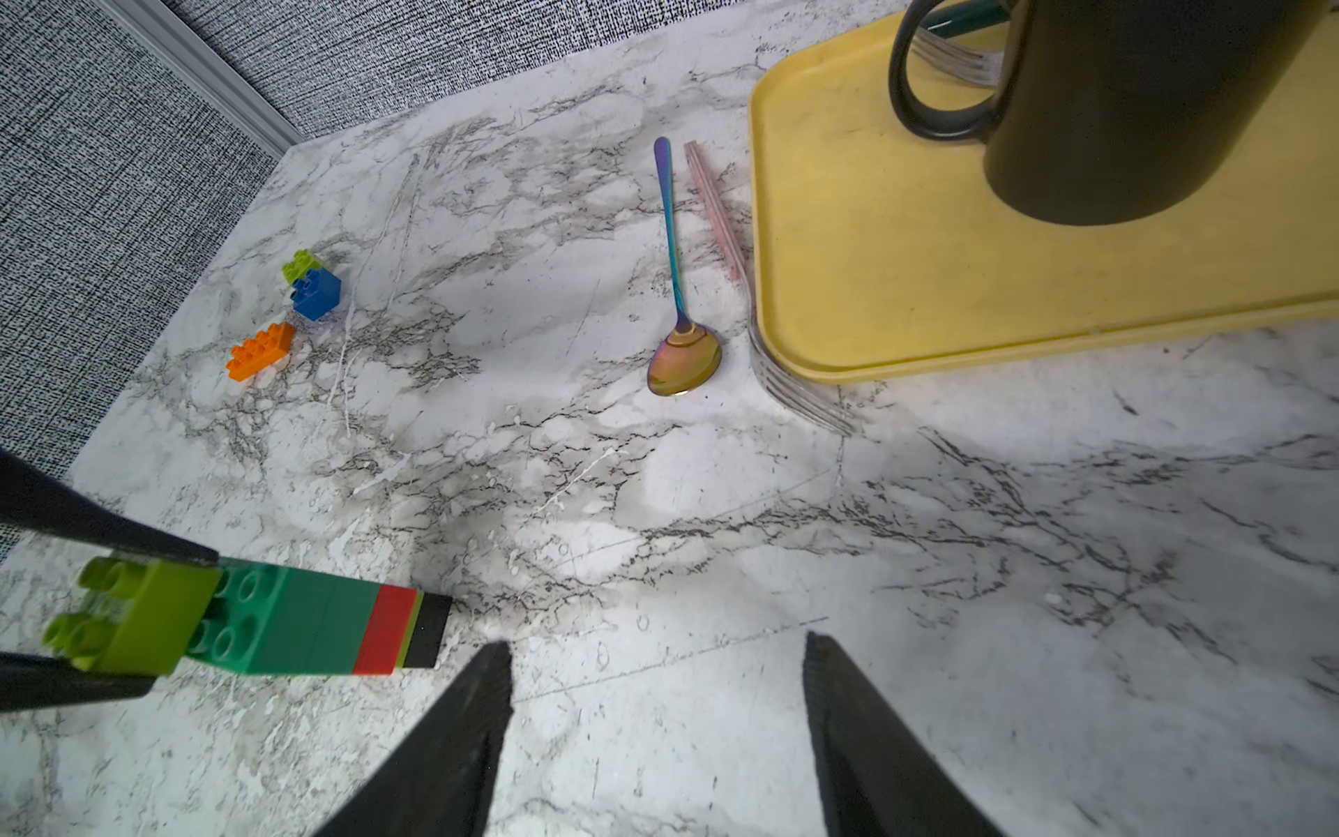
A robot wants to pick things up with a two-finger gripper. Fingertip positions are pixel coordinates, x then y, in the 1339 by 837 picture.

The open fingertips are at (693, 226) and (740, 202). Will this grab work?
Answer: Yes

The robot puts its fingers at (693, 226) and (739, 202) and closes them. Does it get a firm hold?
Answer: Yes

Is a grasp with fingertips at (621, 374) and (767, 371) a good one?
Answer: No

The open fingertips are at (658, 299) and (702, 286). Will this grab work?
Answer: Yes

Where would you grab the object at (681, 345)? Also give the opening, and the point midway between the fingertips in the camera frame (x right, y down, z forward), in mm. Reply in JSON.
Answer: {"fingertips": [[658, 292], [702, 281]], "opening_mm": 27, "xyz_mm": [15, -65, 275]}

